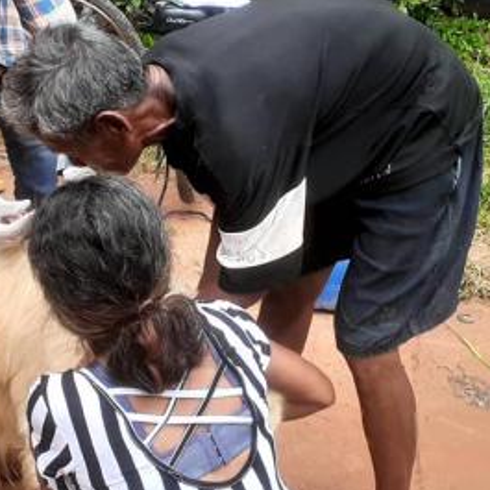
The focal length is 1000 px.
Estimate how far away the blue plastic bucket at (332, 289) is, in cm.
425.4
